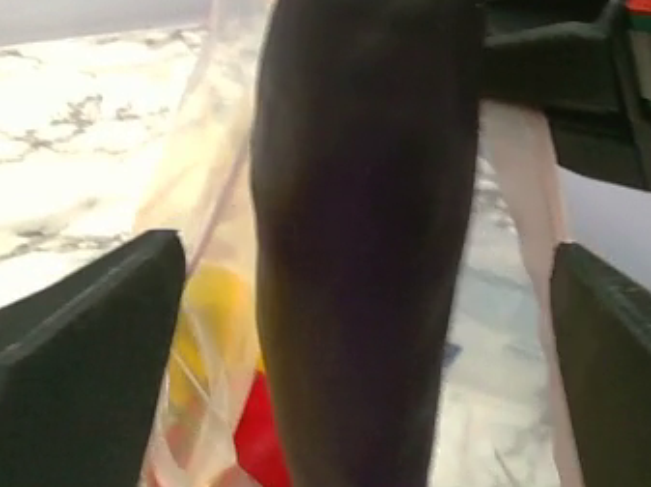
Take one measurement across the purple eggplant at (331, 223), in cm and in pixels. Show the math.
Physical span ≈ 3.2 cm
Opposite edges: (258, 217), (464, 235)
Span in the image = sqrt((464 - 258)^2 + (235 - 217)^2) = 207 px
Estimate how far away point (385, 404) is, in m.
0.126
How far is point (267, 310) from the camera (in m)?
0.127
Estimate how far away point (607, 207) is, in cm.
72.8
